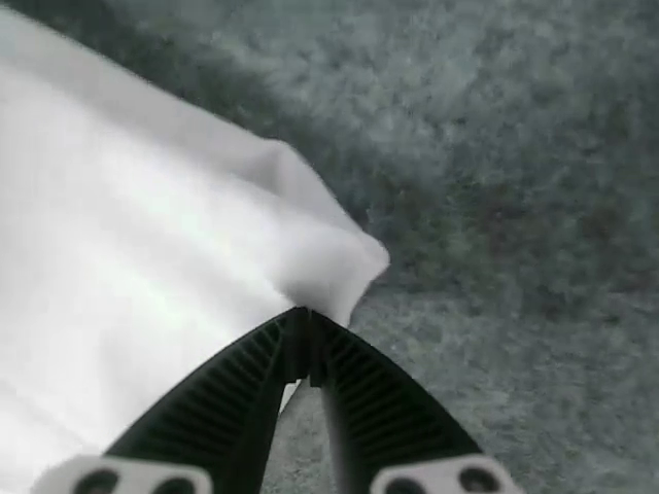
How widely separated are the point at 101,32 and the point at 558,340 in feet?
0.485

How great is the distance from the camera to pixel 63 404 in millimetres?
158

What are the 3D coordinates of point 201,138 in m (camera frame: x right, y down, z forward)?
(-0.035, -0.027, 0.117)

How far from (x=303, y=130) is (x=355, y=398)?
0.213 feet

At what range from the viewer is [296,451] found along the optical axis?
0.164 m

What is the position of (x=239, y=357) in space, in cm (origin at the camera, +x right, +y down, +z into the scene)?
(-2.3, 2.6, 10.8)

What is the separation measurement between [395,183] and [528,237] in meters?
0.040

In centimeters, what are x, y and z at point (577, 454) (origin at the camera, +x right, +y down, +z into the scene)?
(8.3, 7.2, 16.2)

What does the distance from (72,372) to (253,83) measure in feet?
0.363

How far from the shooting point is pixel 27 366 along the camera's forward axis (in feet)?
0.494

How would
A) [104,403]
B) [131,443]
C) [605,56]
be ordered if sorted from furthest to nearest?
1. [104,403]
2. [605,56]
3. [131,443]

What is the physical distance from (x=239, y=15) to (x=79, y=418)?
0.141 meters

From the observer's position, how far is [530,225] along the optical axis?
0.125 metres

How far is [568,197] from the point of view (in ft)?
0.398

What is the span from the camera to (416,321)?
13.9 cm

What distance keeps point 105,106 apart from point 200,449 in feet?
0.276

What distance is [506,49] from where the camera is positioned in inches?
4.20

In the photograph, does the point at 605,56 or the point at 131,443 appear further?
the point at 605,56

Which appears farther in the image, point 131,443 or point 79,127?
point 79,127

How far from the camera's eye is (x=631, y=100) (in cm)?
11.0

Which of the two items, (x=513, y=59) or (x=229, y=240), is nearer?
(x=513, y=59)

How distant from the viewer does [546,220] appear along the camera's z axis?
124 mm

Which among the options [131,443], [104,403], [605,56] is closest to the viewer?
[131,443]
